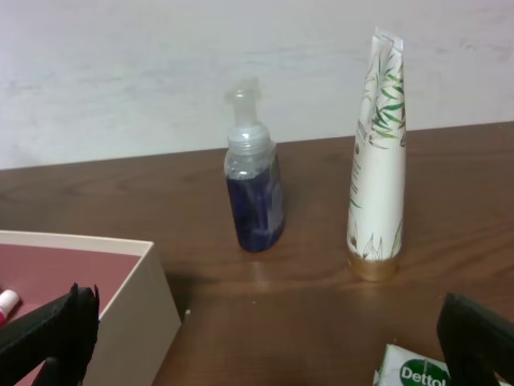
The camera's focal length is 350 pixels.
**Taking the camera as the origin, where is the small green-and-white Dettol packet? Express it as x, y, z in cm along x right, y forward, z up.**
(9.0, 21.6, -11.1)

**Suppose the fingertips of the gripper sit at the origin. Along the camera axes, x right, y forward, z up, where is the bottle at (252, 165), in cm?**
(-1.3, 23.1, 5.9)

